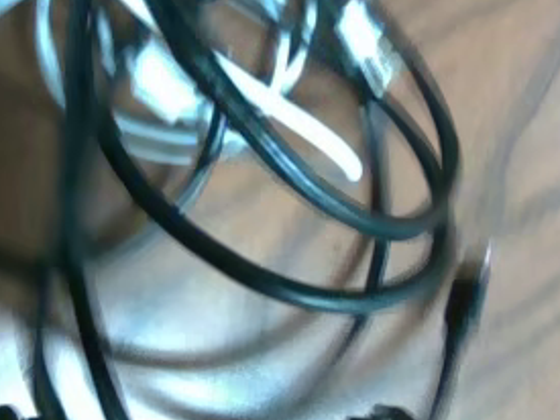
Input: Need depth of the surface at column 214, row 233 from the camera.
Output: 18.1 centimeters
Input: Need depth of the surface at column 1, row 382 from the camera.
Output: 15.7 centimeters
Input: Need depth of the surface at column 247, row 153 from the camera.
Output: 18.4 centimeters
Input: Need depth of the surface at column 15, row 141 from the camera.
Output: 15.8 centimeters
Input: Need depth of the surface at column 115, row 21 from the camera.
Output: 16.8 centimeters
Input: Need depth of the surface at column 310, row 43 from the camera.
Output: 19.2 centimeters
